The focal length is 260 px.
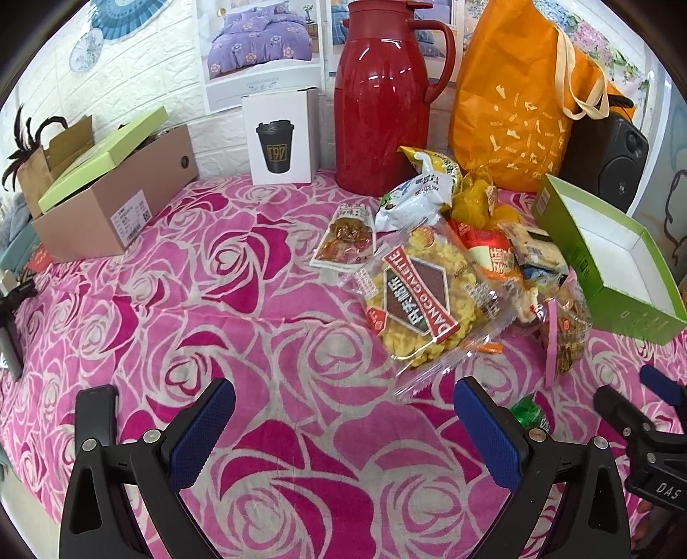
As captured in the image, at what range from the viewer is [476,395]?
8.9cm

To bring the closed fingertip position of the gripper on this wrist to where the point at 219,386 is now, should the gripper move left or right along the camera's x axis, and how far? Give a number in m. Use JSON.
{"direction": "left", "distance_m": 0.050}

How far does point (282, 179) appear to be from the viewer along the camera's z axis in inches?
14.23

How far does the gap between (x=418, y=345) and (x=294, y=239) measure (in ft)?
0.57

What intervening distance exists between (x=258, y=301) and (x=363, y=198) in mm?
199

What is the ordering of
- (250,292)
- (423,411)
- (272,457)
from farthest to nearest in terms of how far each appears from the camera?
1. (250,292)
2. (423,411)
3. (272,457)

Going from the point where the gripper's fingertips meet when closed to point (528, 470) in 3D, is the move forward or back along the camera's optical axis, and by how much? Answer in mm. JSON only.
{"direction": "back", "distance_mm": 83}

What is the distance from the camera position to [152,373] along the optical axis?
181 millimetres

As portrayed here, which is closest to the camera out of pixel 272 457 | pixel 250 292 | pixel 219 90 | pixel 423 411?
pixel 272 457

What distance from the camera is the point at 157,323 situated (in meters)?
0.21

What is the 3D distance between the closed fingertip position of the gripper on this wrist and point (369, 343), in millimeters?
72

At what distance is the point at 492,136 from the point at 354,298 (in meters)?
0.30

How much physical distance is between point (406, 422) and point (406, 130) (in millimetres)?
322

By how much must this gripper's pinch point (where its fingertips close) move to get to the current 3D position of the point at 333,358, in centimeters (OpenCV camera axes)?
(-0.8, 0.7, 6.3)

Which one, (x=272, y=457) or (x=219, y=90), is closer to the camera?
(x=272, y=457)

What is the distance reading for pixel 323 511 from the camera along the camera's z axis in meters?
0.12

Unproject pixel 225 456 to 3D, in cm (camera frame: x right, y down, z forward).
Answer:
(-8.2, 10.5, 14.5)

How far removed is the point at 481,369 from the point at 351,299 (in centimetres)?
12.3

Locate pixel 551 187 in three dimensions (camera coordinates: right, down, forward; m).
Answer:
(0.278, -0.154, 0.251)

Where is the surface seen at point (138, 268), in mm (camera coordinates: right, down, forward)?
(-258, -42, 256)

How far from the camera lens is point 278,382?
0.597 feet

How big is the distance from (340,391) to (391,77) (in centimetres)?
33.9

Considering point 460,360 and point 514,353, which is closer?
point 460,360

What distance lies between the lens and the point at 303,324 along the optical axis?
8.30 inches

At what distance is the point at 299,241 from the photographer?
0.880 feet

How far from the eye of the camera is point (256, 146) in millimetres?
321

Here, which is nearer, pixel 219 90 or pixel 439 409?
pixel 439 409
